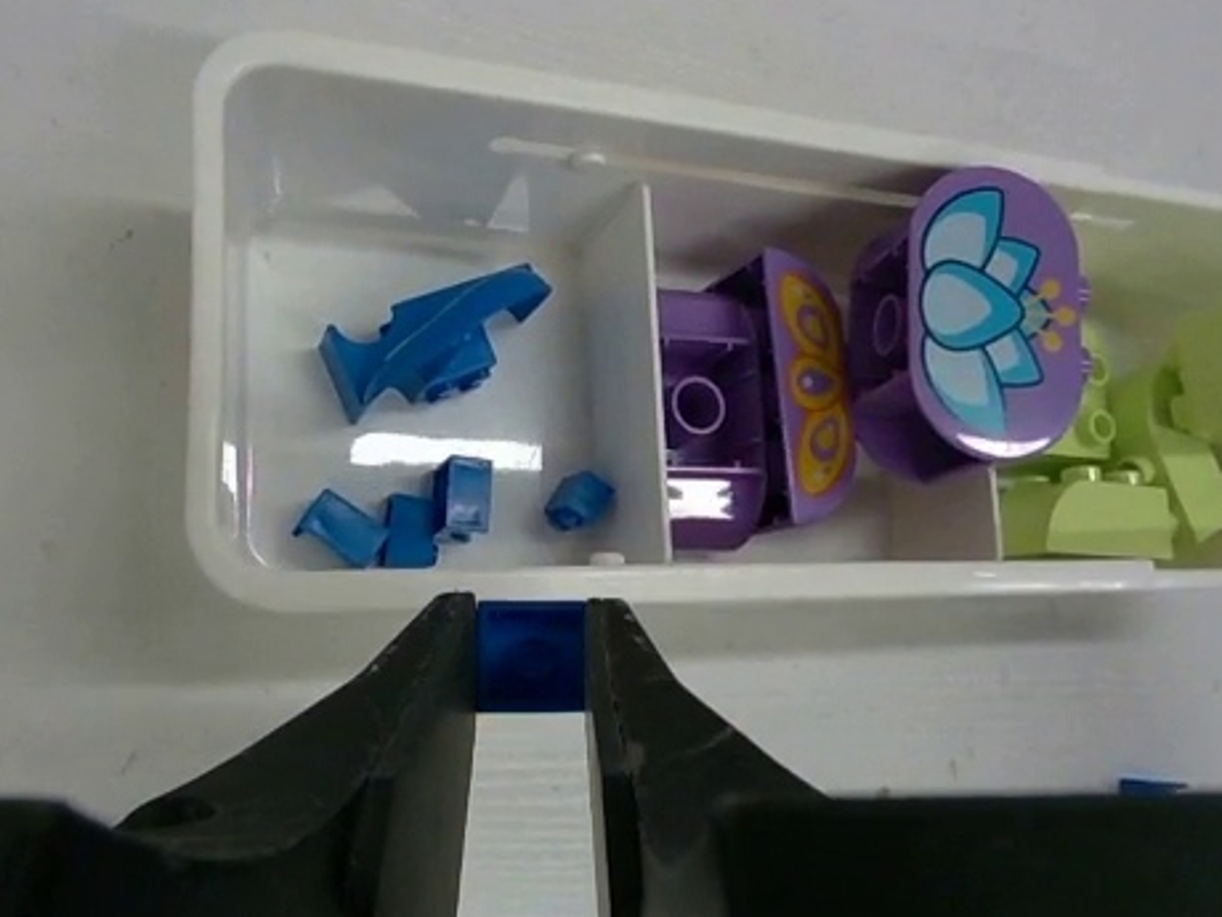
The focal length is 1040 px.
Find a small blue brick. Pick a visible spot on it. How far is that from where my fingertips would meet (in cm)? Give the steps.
Where the fingertips would meet: pixel (547, 620), depth ≈ 14.9 cm
Small blue brick: pixel (529, 647), depth ≈ 14.2 cm
Ahead = object depth - fingertip depth = 14.2 - 14.9 = -0.7 cm
Right of the fingertips ≈ -0.2 cm
Down from the fingertips ≈ 0.3 cm
Total distance = √(ahead² + right² + down²) = √((-0.7)² + (-0.2)² + 0.3²) = 0.8 cm
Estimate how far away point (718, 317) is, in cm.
23.9
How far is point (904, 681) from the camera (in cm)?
27.6
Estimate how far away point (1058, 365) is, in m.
0.214
